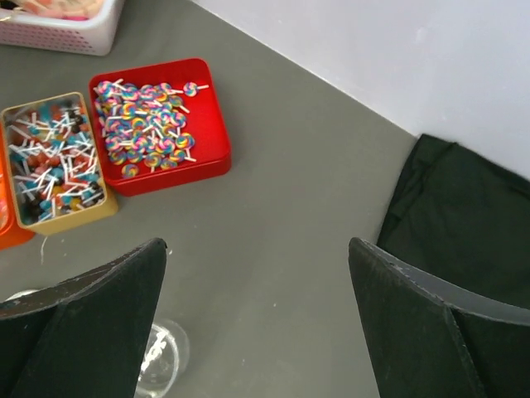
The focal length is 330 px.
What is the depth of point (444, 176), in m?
0.499
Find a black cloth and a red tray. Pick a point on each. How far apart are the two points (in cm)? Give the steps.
Black cloth: at (457, 223), depth ≈ 47.9 cm
Red tray: at (210, 151), depth ≈ 52.4 cm
Gap across the image ≈ 39.1 cm
Depth gap = 52.4 − 47.9 = 4.5 cm
Straight-line distance = √(gap across the image² + depth gap²) = √(39.1² + 4.5²) = 39.4 cm
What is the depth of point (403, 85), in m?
0.504
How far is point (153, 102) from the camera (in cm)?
52.2
